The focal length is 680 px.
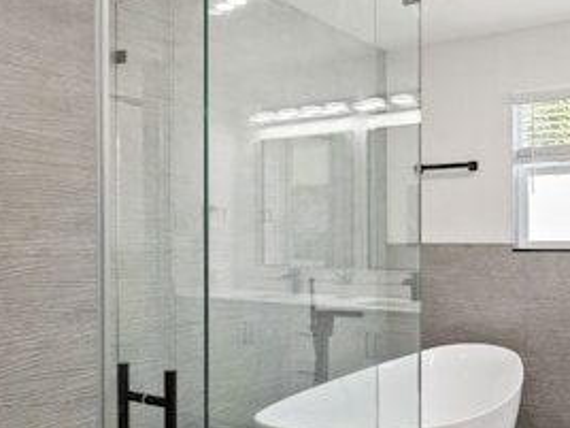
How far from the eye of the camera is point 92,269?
8.91 ft

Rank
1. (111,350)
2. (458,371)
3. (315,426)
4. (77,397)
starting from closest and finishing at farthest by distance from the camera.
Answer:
(111,350) < (315,426) < (77,397) < (458,371)

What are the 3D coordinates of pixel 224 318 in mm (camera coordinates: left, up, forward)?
(105, -190, 1244)

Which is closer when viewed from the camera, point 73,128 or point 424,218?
point 73,128

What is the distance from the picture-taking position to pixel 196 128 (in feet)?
3.94

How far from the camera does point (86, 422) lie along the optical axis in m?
2.59

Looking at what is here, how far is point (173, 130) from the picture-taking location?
3.93 feet

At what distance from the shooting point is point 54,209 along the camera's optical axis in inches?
99.4

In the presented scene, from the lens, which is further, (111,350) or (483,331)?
(483,331)

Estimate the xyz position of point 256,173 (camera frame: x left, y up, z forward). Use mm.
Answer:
(50, 77, 1339)

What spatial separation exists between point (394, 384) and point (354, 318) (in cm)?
30

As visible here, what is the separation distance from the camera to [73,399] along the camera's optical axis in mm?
2550

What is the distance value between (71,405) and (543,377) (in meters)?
2.56

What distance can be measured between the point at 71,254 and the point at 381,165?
4.19ft

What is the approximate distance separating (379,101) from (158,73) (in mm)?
830

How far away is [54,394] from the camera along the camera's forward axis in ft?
8.17

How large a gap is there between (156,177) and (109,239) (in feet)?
0.43

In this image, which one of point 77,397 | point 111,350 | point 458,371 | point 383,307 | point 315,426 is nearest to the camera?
point 111,350

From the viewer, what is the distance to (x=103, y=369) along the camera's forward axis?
1161 millimetres

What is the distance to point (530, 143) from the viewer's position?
3929 mm

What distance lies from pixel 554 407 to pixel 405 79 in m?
2.53

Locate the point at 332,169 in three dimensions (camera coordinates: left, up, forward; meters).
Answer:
(-0.12, 0.11, 1.63)

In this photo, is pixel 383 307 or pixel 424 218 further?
pixel 424 218
